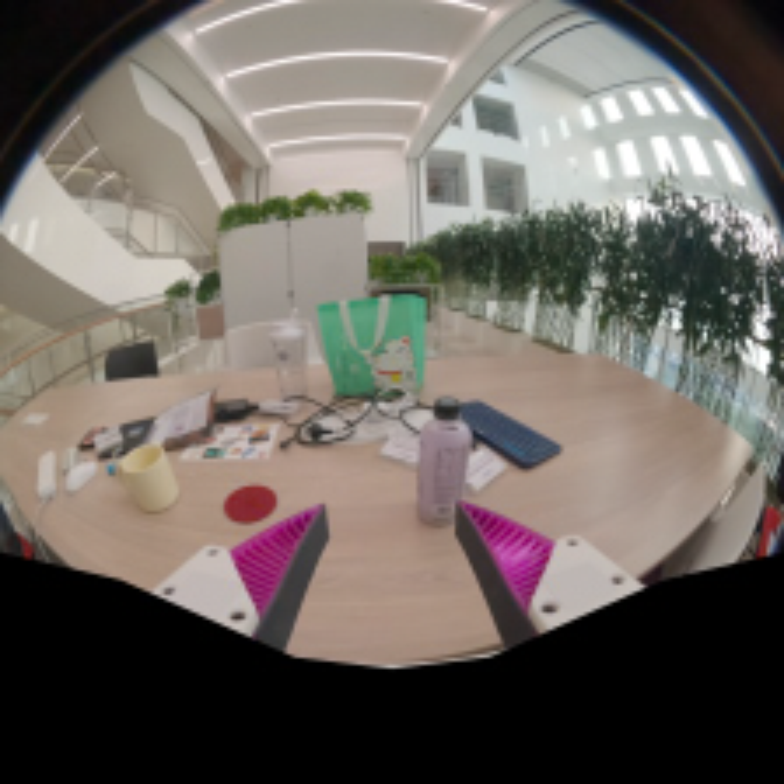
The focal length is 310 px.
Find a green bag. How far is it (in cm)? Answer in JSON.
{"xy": [365, 348], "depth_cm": 76.2}
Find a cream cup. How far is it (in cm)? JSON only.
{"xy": [148, 477], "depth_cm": 33.9}
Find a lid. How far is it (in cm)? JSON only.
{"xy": [446, 407], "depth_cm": 35.5}
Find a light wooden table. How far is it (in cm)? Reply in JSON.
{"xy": [596, 439], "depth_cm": 56.3}
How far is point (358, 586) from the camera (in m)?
0.290
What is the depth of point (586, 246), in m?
2.153
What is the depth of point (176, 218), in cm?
381.8
